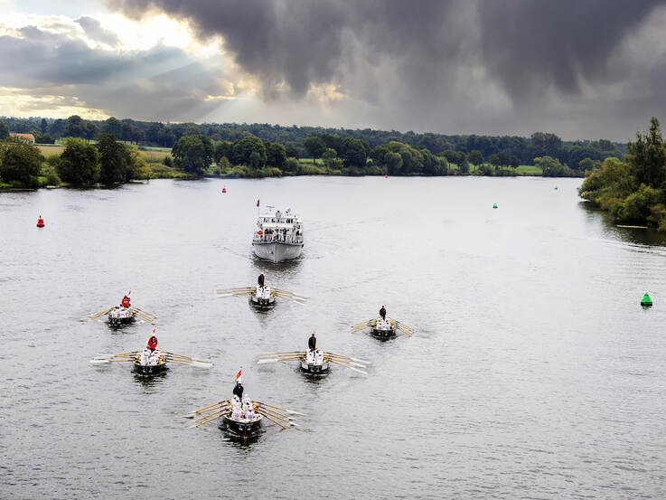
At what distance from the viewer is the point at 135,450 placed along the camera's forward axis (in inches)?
1576

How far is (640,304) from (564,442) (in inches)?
1643

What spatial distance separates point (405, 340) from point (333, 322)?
8725 millimetres

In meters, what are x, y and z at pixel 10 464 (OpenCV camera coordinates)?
(-18.85, 12.52, 37.99)

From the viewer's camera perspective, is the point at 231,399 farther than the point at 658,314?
No

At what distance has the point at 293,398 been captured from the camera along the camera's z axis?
48.2 m

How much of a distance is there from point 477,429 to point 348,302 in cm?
3332

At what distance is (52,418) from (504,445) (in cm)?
3020

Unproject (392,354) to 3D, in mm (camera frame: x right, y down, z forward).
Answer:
(5368, 9459, 58633)

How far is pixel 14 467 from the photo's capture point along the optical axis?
3764cm

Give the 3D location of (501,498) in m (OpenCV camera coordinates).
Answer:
(9.59, 14.11, 36.95)

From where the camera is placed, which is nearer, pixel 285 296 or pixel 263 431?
pixel 263 431

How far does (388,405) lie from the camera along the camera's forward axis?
48036mm

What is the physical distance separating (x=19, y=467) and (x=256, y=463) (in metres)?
13.6

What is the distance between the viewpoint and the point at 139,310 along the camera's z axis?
68.1 meters

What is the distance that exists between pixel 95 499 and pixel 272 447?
10830mm

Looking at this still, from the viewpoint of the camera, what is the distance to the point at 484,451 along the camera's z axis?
42.0m

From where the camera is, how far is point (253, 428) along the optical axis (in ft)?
139

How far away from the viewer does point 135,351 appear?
5655 centimetres

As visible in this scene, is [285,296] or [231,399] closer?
[231,399]

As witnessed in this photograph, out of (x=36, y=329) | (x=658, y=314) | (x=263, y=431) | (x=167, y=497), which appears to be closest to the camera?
(x=167, y=497)

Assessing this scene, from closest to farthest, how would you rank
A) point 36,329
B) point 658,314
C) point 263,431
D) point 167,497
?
point 167,497, point 263,431, point 36,329, point 658,314

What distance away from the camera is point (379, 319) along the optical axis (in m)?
63.9
